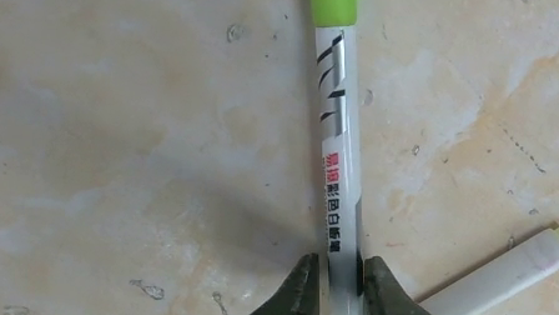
Sighting down the gripper, is the pen at [335, 131] within 2.9 cm of that line? No
What's the along-axis gap between the gripper tips and the pen at [335, 131]? In cm, please. Around 1.5 cm
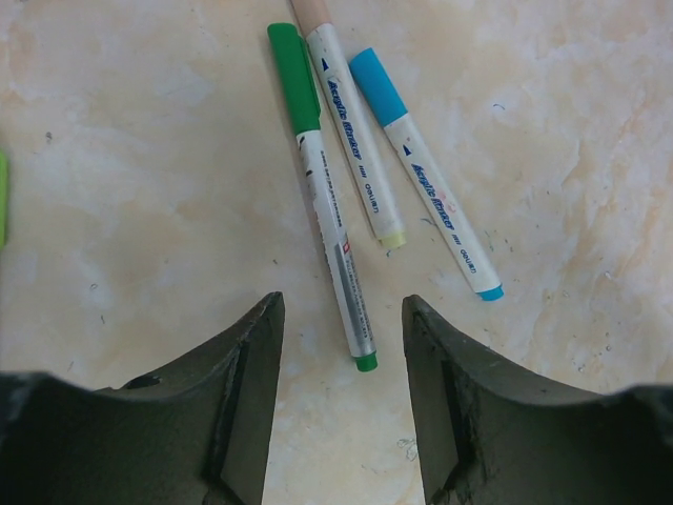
Sighting down the gripper, is the blue marker at [442, 201] within 1.7 cm of that line? No
What's the along-axis gap between the gripper tips and the green marker at [331, 233]? In cm, please. Around 3.1 cm
